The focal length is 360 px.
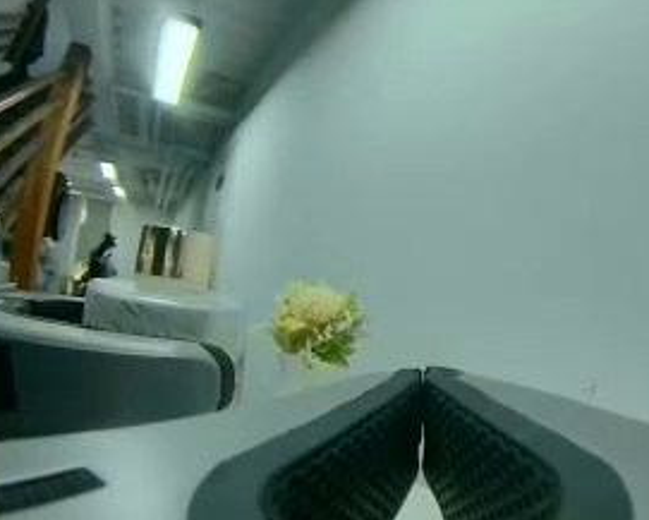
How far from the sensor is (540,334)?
445 mm

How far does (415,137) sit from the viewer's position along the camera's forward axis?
2.447 feet

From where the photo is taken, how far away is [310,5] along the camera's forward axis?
69.78 inches

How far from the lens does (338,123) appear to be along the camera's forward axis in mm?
1132

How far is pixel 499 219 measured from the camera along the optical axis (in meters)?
0.523

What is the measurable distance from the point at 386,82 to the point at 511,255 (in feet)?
2.055

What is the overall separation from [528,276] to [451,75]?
454mm

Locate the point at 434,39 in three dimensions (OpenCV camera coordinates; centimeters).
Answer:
(23.8, -51.2, 71.2)

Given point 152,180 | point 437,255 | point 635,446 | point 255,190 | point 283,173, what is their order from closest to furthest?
point 635,446 < point 437,255 < point 283,173 < point 255,190 < point 152,180

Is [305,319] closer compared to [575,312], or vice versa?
[575,312]

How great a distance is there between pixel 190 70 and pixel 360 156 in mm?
2618

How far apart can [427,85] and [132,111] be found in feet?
12.138

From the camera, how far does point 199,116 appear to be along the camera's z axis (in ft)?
10.486

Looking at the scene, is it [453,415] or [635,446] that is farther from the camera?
[453,415]

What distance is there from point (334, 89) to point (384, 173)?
561 mm

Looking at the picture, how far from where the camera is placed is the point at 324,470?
0.077m

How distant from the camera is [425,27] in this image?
75.3 centimetres

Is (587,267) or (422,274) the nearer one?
(587,267)

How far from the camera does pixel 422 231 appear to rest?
69.5 centimetres

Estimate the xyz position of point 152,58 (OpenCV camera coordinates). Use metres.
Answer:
(-1.510, -1.558, 2.704)

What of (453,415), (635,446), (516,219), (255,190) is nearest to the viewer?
(635,446)

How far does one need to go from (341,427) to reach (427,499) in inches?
21.74

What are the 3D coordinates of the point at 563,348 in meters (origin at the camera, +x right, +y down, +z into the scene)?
(0.302, 0.130, 0.409)
